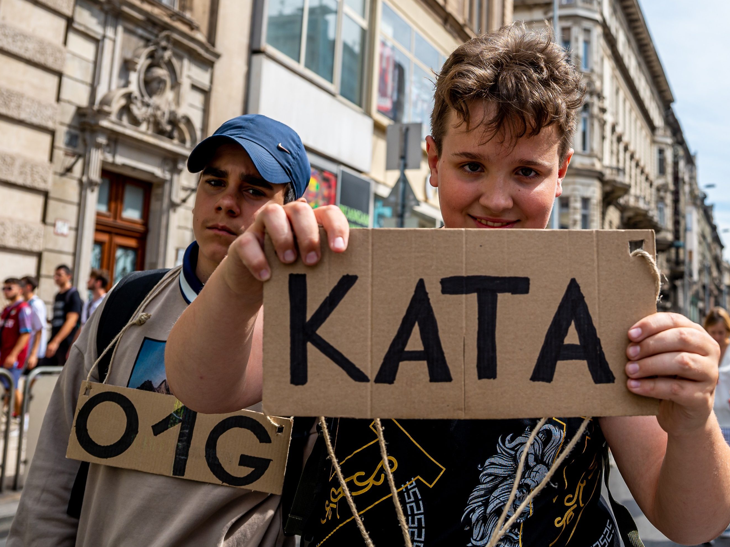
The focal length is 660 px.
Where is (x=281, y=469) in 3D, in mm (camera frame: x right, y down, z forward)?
(-205, 486, 1658)

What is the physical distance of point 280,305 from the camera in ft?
3.69

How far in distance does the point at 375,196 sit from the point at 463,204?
49.3 ft

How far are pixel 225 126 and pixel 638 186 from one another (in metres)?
50.0

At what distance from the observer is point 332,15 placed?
14.5 m

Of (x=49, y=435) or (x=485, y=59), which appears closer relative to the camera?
(x=485, y=59)

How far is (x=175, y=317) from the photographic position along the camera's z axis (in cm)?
186

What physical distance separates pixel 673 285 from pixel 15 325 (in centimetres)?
6095

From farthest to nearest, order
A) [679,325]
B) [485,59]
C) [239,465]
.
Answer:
[239,465] > [485,59] > [679,325]

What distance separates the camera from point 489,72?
138 centimetres

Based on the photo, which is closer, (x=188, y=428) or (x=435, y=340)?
(x=435, y=340)

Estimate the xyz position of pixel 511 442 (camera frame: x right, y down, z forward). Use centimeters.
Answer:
(28, 32, 126)

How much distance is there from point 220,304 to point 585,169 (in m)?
34.5

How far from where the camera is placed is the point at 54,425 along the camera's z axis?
189 centimetres

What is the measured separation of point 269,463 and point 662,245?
54.4m

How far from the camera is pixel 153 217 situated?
1066 centimetres

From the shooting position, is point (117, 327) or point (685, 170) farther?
point (685, 170)

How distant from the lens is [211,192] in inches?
77.5

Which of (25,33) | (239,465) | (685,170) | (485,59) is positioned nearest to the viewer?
(485,59)

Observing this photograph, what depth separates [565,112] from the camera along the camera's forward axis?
1378 millimetres

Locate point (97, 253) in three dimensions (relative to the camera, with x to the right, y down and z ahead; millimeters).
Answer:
(-3915, -287, 10002)

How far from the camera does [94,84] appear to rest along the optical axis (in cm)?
945

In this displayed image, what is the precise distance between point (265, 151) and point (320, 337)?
89 centimetres
